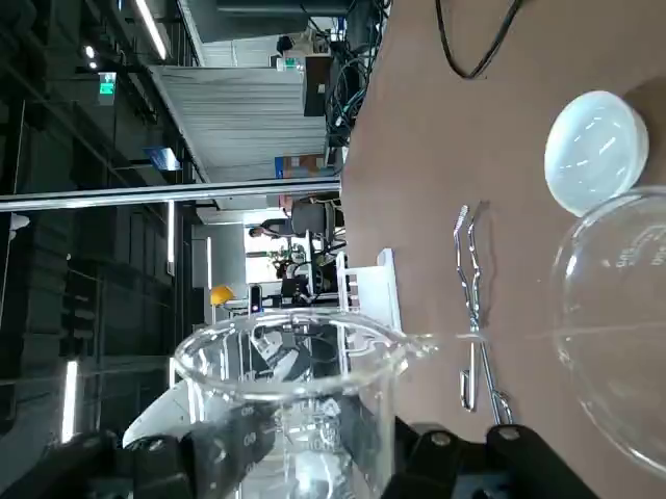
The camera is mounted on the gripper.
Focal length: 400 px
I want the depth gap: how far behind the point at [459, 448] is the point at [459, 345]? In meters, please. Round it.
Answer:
Looks like 0.37 m.
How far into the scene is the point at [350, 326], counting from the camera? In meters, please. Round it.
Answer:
Around 0.14 m.
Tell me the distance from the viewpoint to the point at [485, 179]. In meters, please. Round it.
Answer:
About 0.39 m from the camera.
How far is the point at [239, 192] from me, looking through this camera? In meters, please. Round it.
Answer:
Estimated at 1.29 m.
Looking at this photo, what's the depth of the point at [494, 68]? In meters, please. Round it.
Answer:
Maybe 0.36 m.
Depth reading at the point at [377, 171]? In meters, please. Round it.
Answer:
0.82 m or so.
